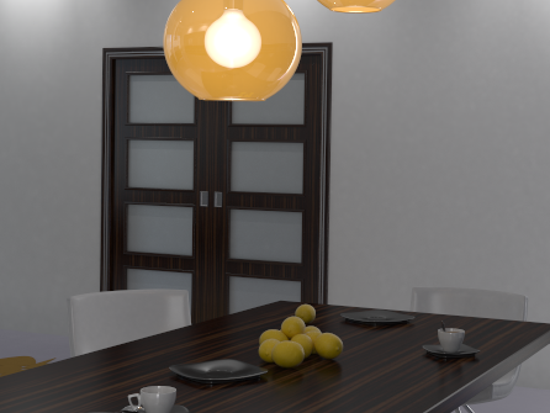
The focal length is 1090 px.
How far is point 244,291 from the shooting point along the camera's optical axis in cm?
731

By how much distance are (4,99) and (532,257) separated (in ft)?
13.3

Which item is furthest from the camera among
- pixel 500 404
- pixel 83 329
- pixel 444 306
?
pixel 500 404

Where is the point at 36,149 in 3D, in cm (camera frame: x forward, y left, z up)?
(800, 173, 41)

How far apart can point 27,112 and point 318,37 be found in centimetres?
238

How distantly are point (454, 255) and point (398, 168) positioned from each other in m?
0.64

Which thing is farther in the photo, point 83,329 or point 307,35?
point 307,35

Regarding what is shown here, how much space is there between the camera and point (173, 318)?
14.8ft

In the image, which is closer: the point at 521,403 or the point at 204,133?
the point at 521,403

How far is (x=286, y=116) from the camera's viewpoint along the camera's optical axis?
7.11 m

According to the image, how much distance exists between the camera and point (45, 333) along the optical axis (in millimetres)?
8035

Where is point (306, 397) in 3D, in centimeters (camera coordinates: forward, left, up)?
(274, -8, -48)

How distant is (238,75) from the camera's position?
2.69m

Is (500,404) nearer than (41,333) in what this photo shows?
Yes

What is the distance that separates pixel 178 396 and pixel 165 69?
4985 millimetres

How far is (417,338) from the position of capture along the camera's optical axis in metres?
3.59

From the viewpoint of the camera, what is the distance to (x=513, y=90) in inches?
252

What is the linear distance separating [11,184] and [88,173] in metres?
0.69

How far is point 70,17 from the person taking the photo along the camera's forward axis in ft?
25.6

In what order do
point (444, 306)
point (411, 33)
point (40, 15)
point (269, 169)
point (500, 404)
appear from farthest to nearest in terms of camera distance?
point (40, 15) > point (269, 169) > point (411, 33) > point (500, 404) > point (444, 306)

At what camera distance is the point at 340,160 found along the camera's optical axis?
22.7 ft

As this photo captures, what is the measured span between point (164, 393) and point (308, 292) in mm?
4646

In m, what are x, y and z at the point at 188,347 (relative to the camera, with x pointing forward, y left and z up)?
(3.40, 0.27, -0.43)
